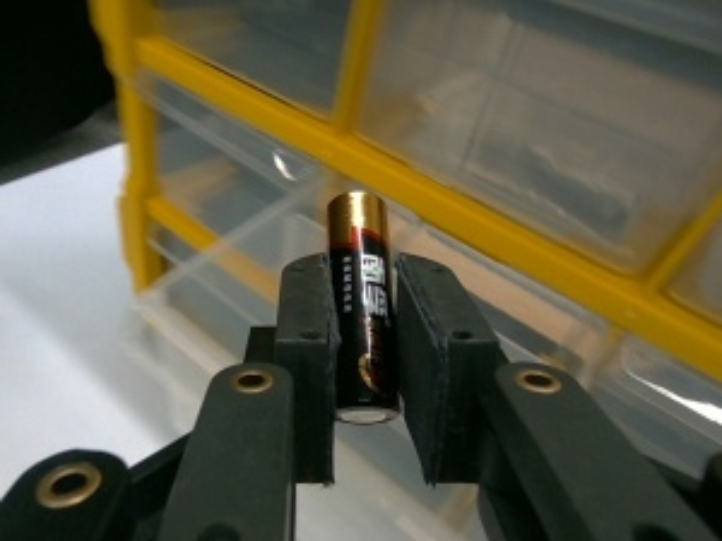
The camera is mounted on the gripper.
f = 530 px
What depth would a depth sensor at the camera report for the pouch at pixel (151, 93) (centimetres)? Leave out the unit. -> No pouch visible
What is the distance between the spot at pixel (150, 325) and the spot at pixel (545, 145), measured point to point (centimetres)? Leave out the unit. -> 31.7
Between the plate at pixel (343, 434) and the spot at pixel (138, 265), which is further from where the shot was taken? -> Not in this picture
